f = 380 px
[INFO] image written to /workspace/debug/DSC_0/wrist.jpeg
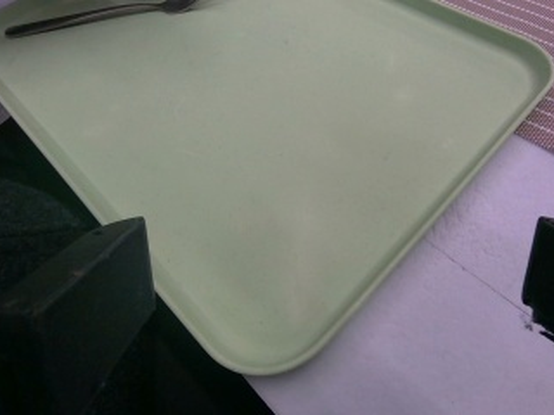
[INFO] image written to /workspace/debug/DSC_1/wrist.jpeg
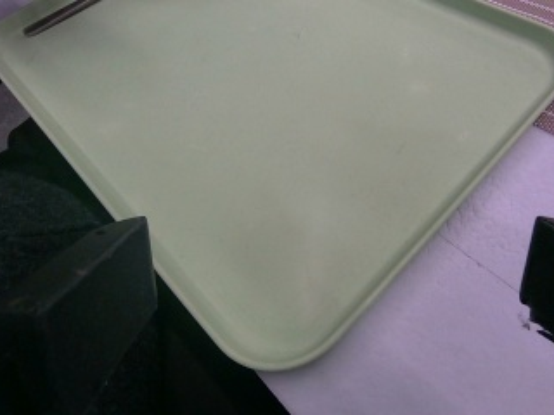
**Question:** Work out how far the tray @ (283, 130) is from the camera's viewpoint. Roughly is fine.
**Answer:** 0.23 m

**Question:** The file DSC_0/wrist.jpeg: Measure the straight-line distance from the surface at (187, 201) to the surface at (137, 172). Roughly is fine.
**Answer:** 0.04 m

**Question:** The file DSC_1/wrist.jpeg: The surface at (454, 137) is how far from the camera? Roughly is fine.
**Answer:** 0.21 m

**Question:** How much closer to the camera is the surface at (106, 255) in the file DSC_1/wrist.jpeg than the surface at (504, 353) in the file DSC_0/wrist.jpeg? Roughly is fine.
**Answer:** 0.08 m

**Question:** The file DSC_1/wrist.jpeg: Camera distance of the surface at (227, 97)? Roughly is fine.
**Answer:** 0.26 m

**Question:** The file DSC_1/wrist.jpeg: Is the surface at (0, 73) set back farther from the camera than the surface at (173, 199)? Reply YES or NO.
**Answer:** YES

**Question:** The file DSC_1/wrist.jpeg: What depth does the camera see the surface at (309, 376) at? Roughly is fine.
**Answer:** 0.16 m

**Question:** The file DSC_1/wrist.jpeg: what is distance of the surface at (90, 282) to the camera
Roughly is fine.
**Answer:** 0.07 m

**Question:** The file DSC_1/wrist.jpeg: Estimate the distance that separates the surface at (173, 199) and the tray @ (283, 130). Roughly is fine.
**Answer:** 0.08 m

